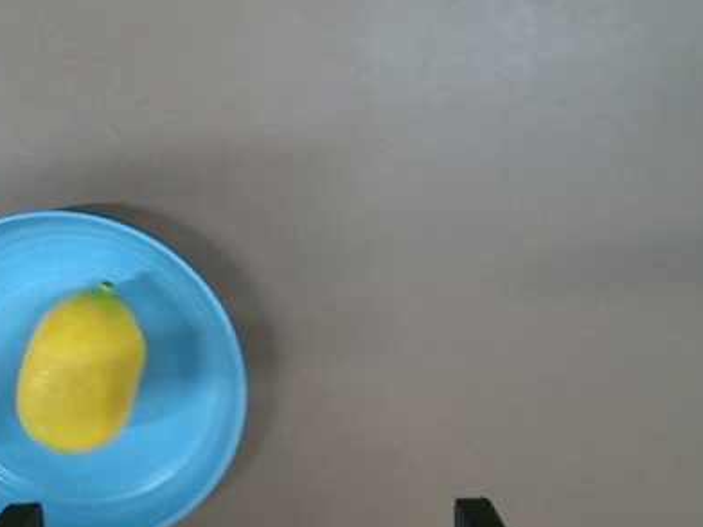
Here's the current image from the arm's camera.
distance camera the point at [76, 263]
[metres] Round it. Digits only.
0.37
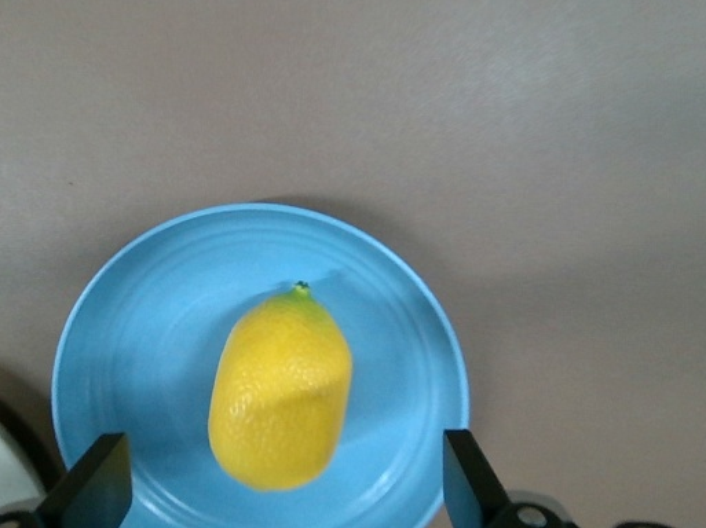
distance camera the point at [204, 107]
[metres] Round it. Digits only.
0.25
